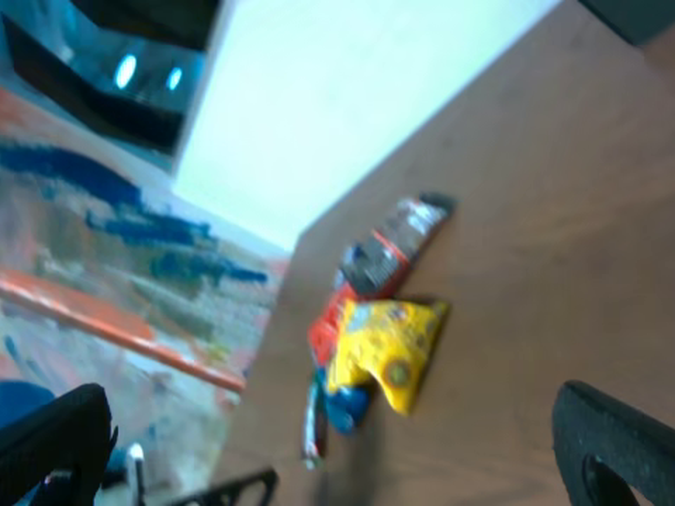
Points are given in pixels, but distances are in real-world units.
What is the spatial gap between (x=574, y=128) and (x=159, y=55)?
3.112 ft

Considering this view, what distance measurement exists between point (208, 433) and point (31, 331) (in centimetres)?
50.1

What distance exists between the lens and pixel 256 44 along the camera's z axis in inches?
31.42

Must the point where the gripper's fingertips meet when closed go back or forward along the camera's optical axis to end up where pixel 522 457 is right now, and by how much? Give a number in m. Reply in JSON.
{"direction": "forward", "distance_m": 0.205}

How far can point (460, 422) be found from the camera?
36.3cm

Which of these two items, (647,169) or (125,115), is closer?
(647,169)

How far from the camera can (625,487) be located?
3.27 inches

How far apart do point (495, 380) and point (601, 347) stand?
8.6cm

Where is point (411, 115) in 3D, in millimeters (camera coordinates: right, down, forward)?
(127, -238, 793)

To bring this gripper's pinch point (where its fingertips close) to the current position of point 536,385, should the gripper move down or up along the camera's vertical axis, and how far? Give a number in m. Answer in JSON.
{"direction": "down", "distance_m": 0.057}

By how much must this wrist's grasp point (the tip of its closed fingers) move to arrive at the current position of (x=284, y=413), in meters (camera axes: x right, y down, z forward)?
(-0.077, 0.210, 0.595)

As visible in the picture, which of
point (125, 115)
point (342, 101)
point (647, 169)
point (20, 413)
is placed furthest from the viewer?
point (125, 115)

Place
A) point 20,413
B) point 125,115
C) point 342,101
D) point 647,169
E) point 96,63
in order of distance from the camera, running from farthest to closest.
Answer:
point 125,115 → point 96,63 → point 20,413 → point 342,101 → point 647,169

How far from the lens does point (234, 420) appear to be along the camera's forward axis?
90.8 cm

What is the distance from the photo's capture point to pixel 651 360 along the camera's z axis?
0.256 m

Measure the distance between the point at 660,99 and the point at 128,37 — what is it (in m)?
1.069

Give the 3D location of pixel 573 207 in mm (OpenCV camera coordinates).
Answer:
(185, -36, 363)

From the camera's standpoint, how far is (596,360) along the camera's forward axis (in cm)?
28.5

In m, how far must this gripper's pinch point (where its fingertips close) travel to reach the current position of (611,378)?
0.244

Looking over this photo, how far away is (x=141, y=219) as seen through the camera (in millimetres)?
1255

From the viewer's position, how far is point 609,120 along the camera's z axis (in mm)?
371

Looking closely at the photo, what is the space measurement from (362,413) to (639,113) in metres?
0.376

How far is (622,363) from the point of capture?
270 mm

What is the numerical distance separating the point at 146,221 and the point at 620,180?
1.187m

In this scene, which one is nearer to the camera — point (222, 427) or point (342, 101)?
point (342, 101)

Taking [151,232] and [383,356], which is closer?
[383,356]

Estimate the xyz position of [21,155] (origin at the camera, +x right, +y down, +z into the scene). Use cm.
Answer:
(-84.2, -26.1, 118.2)
